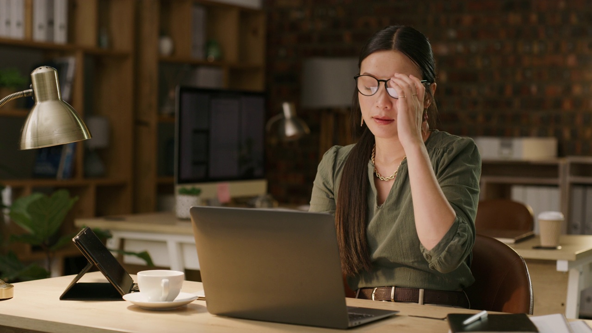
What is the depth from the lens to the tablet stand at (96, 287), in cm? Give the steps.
Edge pixels: (65, 288), (138, 290)
Actual span across the view ~ 15.3 cm
Apparent span = sqrt((138 - 65)**2 + (290 - 288)**2) = 73 px
Focal length ~ 720 px
Distance from the camera = focal length * actual span / apparent span = 720 * 15.3 / 73 = 150.9 cm
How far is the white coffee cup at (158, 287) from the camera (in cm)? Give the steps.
Edge pixels: (137, 279), (184, 279)
Actual span across the view ~ 9.0 cm
Apparent span = 184 - 137 = 47 px
Distance from the camera = focal length * actual span / apparent span = 720 * 9.0 / 47 = 137.9 cm
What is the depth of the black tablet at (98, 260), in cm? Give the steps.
Edge pixels: (64, 290), (132, 290)
Actual span across the view ~ 14.2 cm
Apparent span = 132 - 64 = 68 px
Distance from the camera = focal length * actual span / apparent span = 720 * 14.2 / 68 = 150.4 cm
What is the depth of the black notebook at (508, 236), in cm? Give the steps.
Edge pixels: (476, 233), (534, 234)
Actual span across the view ~ 22.4 cm
Apparent span = sqrt((534 - 476)**2 + (234 - 233)**2) = 58 px
Distance from the camera = focal length * actual span / apparent span = 720 * 22.4 / 58 = 278.1 cm
